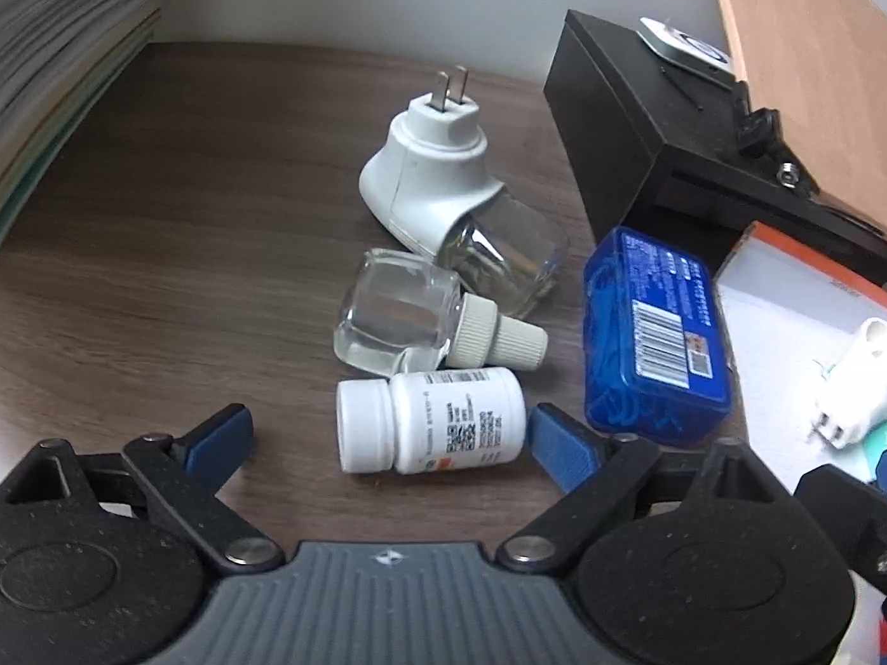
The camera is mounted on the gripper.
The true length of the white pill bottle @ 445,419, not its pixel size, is 2.3 inches.
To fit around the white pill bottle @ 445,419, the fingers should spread 1.2 inches.
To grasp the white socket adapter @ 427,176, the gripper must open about 2.4 inches.
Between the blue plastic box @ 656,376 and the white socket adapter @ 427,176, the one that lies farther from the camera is the white socket adapter.
